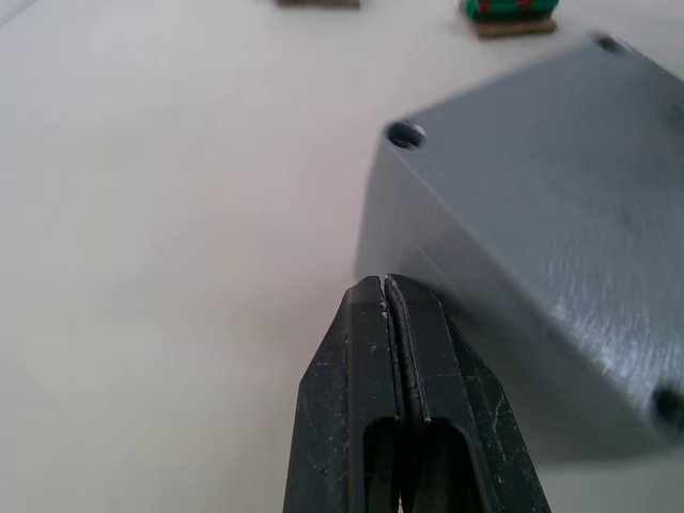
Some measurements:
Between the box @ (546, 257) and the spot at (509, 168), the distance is 0.02 m.
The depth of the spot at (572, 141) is 0.08 m.
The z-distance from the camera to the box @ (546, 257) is 0.07 m.
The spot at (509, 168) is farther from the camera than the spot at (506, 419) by 0.02 m.
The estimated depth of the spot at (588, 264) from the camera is 0.07 m.
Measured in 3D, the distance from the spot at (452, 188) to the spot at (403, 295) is 0.02 m.
